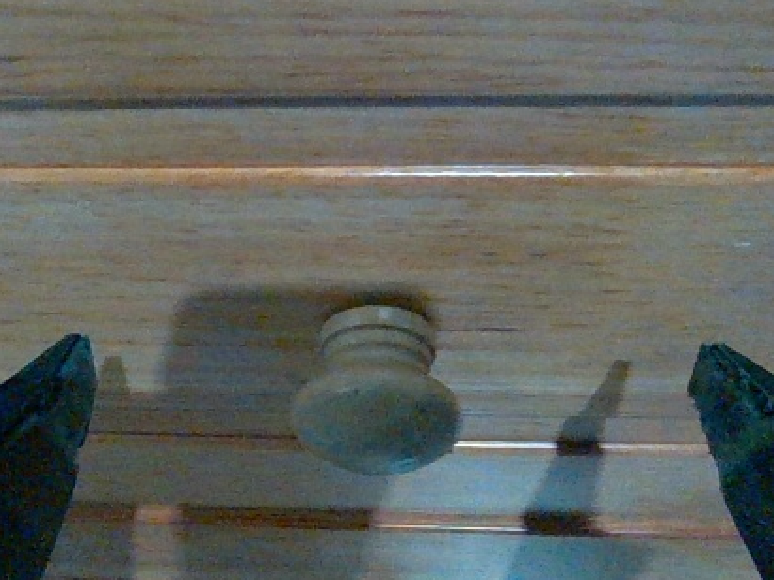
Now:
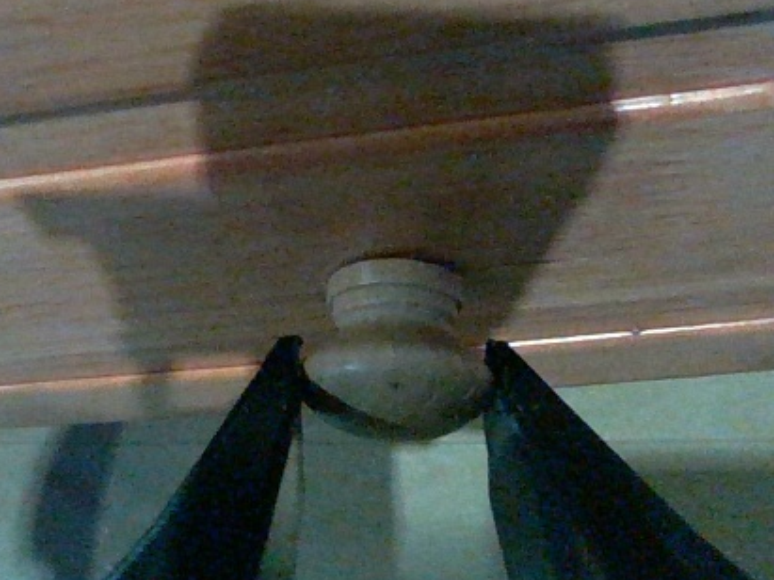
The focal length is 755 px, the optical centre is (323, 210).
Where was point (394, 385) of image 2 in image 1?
moved
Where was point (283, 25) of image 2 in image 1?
moved
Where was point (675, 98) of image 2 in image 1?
moved
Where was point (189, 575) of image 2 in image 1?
on the gripper
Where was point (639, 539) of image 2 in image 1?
on the gripper
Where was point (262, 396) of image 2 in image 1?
on the gripper
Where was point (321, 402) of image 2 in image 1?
on the gripper
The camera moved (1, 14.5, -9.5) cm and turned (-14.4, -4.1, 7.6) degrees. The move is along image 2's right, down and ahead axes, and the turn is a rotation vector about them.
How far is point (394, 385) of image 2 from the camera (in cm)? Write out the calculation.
In image 1: it moved, so can't triangulate
Estimated depth ~ 8.6 cm
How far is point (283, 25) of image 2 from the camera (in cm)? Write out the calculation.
In image 1: it moved, so can't triangulate
Estimated depth ~ 6.1 cm
